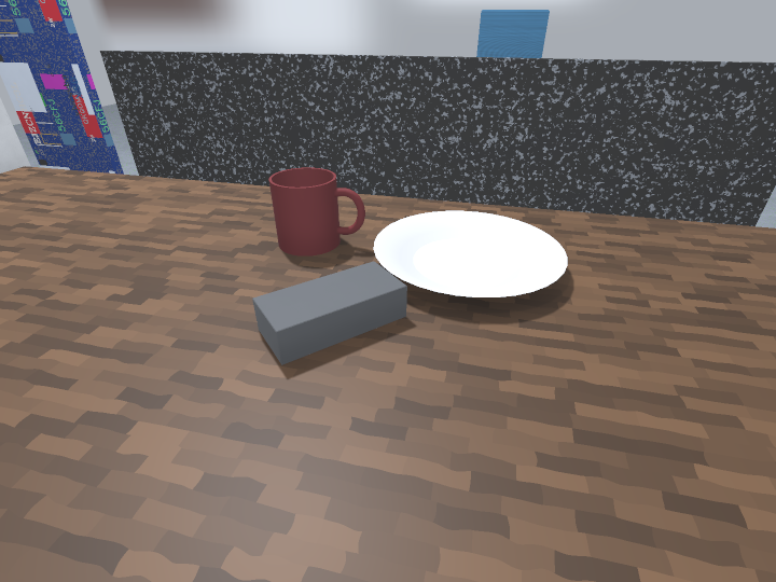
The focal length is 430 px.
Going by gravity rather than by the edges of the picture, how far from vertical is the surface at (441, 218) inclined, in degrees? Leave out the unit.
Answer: 63
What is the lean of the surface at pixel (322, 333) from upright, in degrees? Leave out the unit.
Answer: 0
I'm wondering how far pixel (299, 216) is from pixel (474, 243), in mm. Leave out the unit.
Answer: 225
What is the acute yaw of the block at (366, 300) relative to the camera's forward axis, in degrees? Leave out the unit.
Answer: 57
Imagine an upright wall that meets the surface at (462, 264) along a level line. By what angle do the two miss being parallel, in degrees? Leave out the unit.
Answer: 90
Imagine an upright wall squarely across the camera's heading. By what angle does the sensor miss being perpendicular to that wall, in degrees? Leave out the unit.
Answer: 58
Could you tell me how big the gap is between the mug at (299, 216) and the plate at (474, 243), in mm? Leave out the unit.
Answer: 24
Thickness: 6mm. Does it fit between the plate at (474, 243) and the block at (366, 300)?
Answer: Yep
